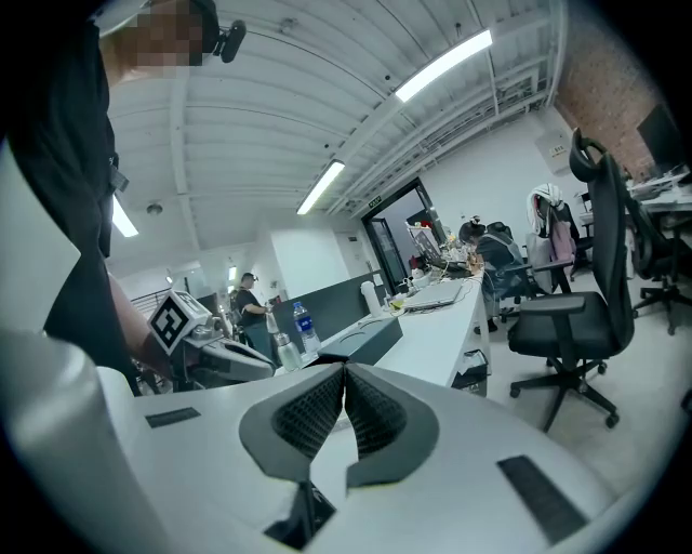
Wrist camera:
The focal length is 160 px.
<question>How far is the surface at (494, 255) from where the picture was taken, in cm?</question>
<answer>107.0</answer>
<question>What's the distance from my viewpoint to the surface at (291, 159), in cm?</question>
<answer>191.2</answer>
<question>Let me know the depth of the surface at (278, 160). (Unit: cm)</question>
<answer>183.6</answer>
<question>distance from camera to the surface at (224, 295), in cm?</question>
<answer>356.8</answer>
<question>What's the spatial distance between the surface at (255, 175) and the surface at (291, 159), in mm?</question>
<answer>554</answer>
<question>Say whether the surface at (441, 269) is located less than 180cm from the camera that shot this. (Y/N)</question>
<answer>Y.</answer>
